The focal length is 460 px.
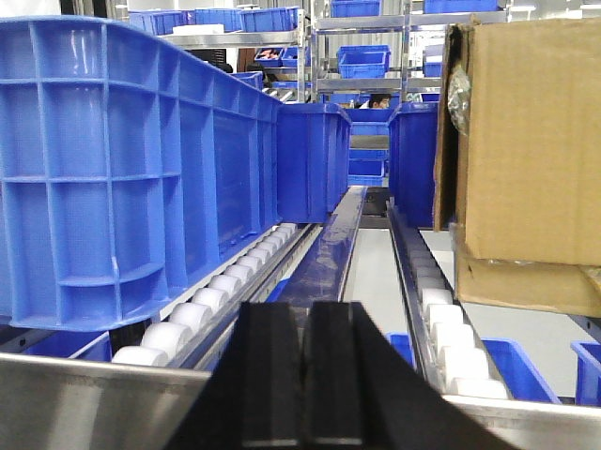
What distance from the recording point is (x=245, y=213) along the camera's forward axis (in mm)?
503

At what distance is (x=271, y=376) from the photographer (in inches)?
3.26

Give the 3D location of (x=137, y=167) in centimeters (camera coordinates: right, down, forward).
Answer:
(-9.6, -2.5, 27.5)

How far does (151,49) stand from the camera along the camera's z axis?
272 millimetres

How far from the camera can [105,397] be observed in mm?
184

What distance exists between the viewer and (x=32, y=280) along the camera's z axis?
26.5 cm

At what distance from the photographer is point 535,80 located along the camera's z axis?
0.297 meters

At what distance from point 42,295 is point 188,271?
95 mm

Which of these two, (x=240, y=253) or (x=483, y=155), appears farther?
(x=240, y=253)

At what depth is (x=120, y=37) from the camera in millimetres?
247

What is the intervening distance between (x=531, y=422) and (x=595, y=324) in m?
0.217

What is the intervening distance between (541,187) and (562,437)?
172 millimetres

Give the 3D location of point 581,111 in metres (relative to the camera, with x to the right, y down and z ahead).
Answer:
(0.176, -0.062, 0.292)

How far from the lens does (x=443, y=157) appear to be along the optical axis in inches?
14.59

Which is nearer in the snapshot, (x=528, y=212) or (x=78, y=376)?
(x=78, y=376)

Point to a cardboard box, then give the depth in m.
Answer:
(525, 149), 0.303 m

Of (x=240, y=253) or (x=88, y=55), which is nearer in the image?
(x=88, y=55)

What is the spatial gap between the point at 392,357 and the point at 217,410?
34mm

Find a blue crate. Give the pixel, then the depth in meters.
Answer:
(121,159), 0.261 meters
